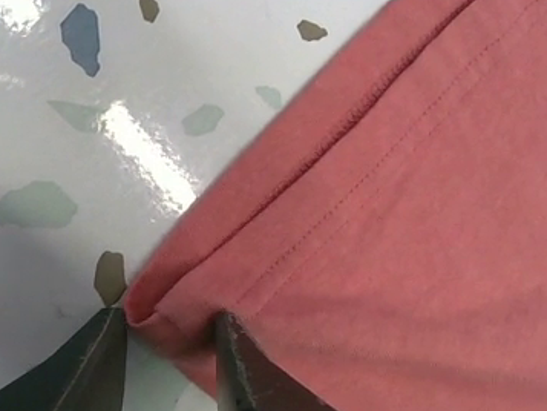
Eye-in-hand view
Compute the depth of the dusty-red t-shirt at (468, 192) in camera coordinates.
around 7.6 inches

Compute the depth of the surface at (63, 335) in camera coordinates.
around 5.5 inches

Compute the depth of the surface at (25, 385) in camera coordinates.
around 3.6 inches

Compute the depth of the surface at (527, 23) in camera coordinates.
around 7.7 inches

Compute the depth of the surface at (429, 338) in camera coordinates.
around 7.6 inches

